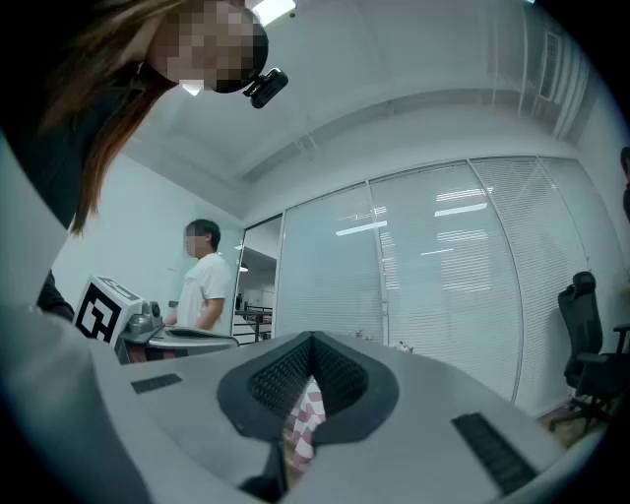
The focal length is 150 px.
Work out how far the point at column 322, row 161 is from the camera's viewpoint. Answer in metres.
1.92 m
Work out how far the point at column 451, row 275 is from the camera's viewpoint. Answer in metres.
0.86 m
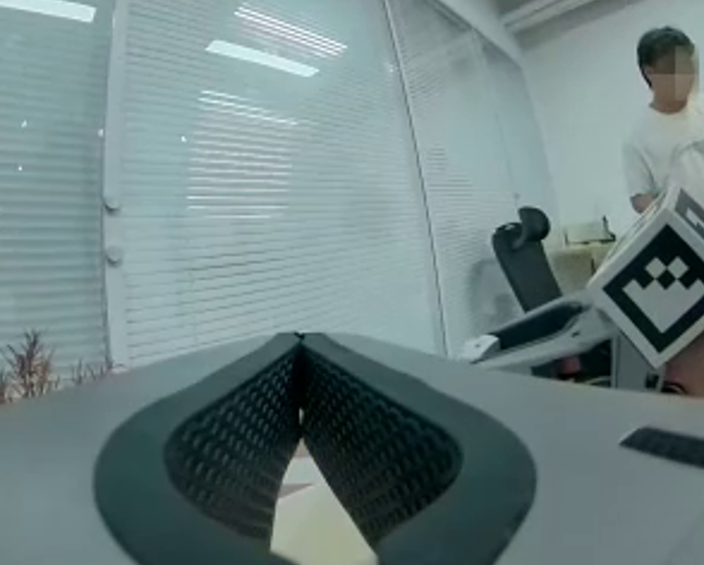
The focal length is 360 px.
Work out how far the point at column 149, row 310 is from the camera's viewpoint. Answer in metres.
0.67 m
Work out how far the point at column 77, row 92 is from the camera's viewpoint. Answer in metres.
0.52 m
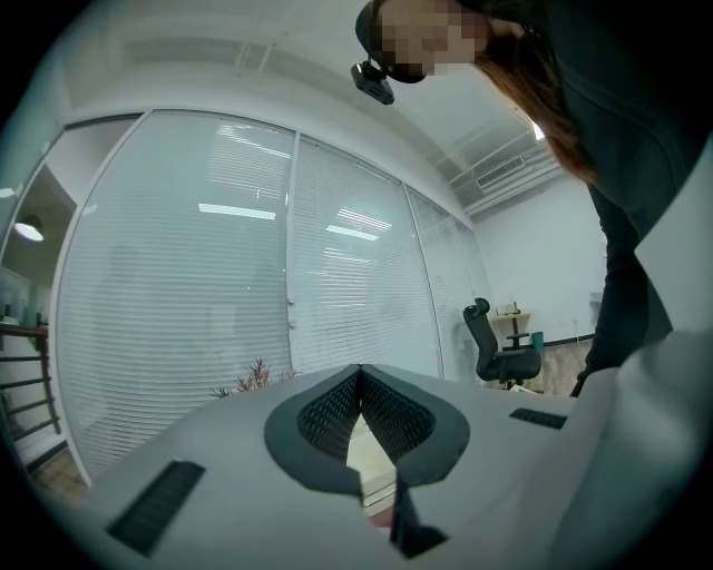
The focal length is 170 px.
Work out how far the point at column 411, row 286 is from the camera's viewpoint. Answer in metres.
1.21 m
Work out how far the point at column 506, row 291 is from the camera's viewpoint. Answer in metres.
2.46 m
